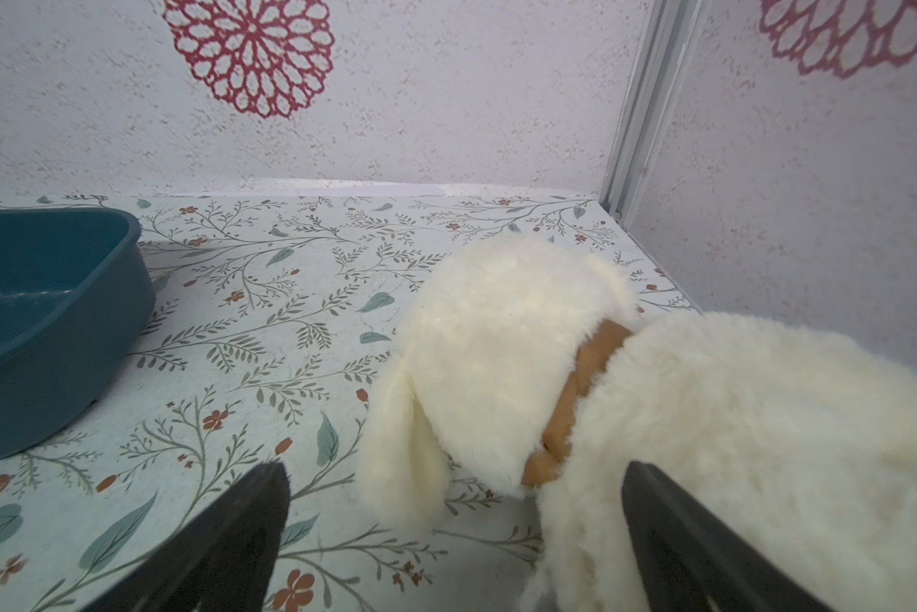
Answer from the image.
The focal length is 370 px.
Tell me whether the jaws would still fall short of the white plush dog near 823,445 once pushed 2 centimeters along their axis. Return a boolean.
false

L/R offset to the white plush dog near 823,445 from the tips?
right: 10.1 centimeters

